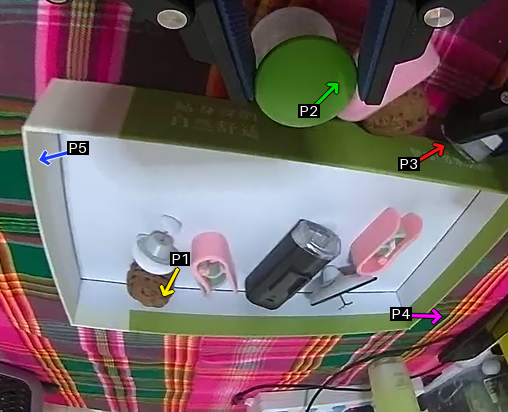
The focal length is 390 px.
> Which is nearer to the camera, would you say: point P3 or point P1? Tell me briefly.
Closer: point P3
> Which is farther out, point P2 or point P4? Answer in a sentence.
My answer is point P4.
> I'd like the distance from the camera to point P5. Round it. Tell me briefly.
Depth: 14 cm.
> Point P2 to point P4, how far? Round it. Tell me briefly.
approx 32 cm
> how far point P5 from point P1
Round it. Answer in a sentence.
It comes to 11 cm.
